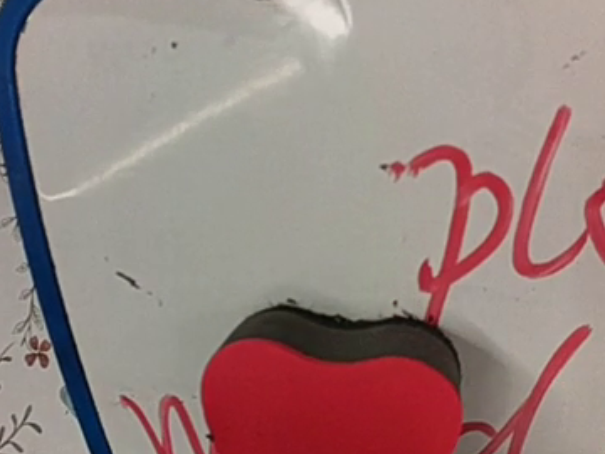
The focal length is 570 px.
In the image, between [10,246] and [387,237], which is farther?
[10,246]

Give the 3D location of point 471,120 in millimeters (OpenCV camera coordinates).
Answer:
(24, -15, 77)

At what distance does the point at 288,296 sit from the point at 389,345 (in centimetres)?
2.0

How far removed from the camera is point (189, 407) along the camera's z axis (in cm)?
10.7

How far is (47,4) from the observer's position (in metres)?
0.080

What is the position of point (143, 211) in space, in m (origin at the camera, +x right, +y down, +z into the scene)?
(-0.026, -0.003, 0.091)

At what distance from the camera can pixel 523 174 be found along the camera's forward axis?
0.258 feet

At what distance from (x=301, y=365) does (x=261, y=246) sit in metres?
0.021

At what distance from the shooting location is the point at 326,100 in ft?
0.259

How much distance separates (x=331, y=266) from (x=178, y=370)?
38 mm

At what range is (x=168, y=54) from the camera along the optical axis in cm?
8.0

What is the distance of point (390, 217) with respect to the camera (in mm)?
85

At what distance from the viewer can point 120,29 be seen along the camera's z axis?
0.261ft

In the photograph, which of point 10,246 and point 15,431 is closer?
point 15,431

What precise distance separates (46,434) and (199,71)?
0.656ft

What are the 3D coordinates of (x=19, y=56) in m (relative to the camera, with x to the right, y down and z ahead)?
(-0.047, -0.028, 0.084)

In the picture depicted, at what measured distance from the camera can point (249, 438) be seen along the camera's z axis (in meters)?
0.081

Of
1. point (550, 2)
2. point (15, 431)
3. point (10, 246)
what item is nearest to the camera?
point (550, 2)

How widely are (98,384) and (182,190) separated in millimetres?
49

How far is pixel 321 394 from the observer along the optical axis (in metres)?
0.078

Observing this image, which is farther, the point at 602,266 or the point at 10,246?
the point at 10,246

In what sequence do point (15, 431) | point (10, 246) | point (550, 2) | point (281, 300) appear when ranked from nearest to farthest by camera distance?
point (550, 2)
point (281, 300)
point (15, 431)
point (10, 246)

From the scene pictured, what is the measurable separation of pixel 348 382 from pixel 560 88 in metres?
0.050
